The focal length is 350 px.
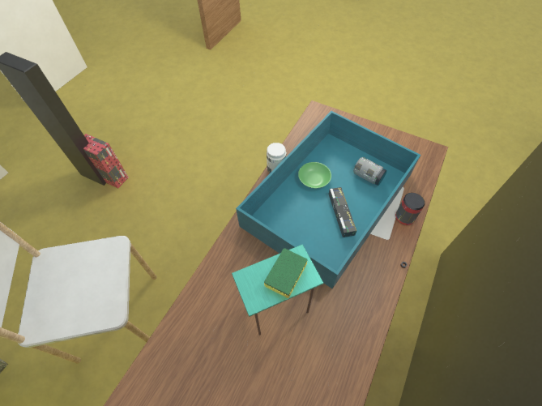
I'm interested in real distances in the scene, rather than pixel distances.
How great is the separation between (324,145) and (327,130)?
6.9cm

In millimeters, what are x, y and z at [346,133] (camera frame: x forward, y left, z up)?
(1455, -317, 291)

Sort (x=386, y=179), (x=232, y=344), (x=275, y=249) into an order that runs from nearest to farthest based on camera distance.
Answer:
1. (x=232, y=344)
2. (x=275, y=249)
3. (x=386, y=179)

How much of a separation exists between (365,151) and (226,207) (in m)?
1.120

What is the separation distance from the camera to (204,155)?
2561mm

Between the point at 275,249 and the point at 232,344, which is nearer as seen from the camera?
the point at 232,344

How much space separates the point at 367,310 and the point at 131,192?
6.033 feet

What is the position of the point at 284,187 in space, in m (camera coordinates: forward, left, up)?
(1.365, -0.055, 0.060)

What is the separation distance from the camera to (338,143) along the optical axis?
1493mm

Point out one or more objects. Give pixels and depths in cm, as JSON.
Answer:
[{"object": "jar", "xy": [275, 155], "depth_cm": 130.5}, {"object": "bowl", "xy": [314, 175], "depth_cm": 139.1}, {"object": "sponge", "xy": [285, 272], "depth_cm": 86.4}]

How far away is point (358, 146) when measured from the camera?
1.461 meters

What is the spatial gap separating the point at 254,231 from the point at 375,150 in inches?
24.08

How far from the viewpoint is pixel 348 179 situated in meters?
1.382

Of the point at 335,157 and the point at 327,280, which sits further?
the point at 335,157

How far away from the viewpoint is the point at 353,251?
3.525 ft

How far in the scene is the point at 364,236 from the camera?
1.118 m

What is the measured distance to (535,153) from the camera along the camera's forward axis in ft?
4.192

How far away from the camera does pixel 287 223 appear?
4.179ft
